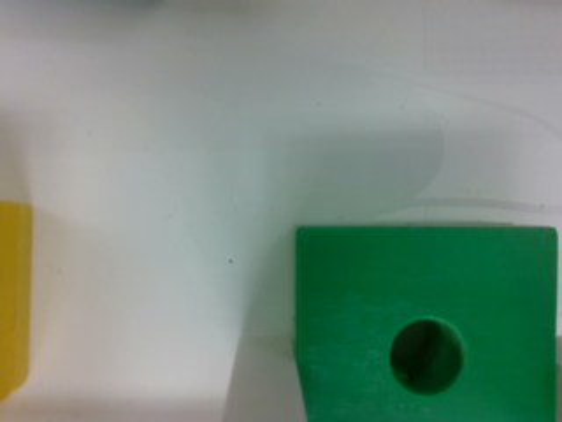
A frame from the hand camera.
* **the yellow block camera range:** 13.7 centimeters
